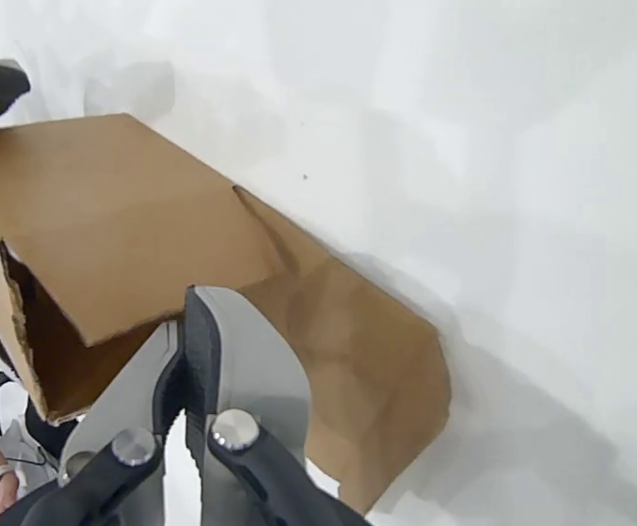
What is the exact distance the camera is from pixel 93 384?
0.506ft

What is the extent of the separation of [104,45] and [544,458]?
211 mm

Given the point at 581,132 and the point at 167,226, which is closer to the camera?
the point at 581,132

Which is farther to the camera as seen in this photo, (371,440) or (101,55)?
(101,55)

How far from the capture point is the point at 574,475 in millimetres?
102

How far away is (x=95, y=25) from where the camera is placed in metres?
0.184

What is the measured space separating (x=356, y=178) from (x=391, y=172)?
0.034 feet

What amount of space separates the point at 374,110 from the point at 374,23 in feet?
0.058

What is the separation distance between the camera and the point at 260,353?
95mm

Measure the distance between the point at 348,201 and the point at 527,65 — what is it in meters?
0.048

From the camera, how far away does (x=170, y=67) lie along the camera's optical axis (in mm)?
158

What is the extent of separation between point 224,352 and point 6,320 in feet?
0.312

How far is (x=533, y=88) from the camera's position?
90 millimetres

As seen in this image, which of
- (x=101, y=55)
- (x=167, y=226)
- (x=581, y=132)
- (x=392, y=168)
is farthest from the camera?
(x=101, y=55)

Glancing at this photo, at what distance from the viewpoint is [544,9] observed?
86 mm

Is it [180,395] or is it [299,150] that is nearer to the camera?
[180,395]

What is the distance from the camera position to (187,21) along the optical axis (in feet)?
0.476

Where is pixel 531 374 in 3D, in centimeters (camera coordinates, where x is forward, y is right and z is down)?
(10.3, 4.4, 2.3)

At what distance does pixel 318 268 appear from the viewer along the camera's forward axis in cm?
13.1

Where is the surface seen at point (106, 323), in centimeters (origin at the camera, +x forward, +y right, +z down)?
(10.2, -5.2, 1.4)

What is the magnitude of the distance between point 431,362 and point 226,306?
51 millimetres

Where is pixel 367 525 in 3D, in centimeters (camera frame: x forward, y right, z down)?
(7.2, 0.8, 4.3)

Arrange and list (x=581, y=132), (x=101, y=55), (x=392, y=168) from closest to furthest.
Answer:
(x=581, y=132), (x=392, y=168), (x=101, y=55)
